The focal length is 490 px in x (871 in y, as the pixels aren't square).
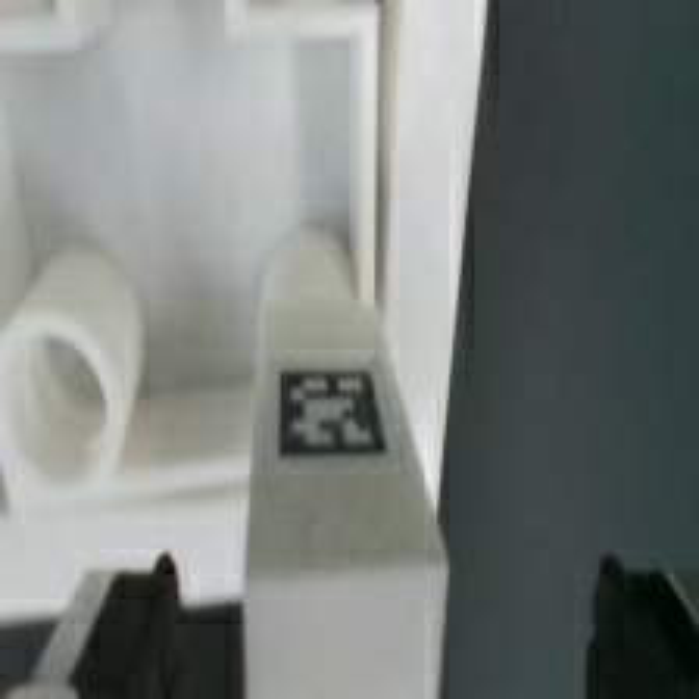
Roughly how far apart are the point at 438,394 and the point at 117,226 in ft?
0.324

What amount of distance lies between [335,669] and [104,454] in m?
0.086

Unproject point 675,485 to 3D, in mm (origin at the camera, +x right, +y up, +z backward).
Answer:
(132, -33, -204)

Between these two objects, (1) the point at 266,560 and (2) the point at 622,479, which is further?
(2) the point at 622,479

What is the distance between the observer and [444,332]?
0.139 m

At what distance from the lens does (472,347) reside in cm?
17.5

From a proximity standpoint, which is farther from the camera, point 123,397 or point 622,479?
point 622,479

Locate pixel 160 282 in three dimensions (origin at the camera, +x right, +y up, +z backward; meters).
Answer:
(-0.060, 0.011, -0.152)

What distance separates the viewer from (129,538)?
141mm

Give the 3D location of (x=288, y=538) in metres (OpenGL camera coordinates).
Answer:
(-0.011, -0.018, -0.082)

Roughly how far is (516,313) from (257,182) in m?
0.093

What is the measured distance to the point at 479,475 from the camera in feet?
0.617

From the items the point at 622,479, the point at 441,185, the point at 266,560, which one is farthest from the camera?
the point at 622,479

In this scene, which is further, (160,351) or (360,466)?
(160,351)

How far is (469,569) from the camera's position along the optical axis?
198mm

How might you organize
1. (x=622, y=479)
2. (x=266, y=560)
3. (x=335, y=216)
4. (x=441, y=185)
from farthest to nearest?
(x=622, y=479), (x=335, y=216), (x=441, y=185), (x=266, y=560)

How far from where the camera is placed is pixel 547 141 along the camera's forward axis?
6.33 inches

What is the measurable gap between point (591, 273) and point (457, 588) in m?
0.085

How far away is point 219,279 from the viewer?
15.5 centimetres

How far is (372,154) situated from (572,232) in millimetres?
83

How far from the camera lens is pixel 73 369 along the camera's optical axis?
5.74 inches

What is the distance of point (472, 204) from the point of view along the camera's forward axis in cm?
16.2

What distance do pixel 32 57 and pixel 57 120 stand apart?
0.010 m
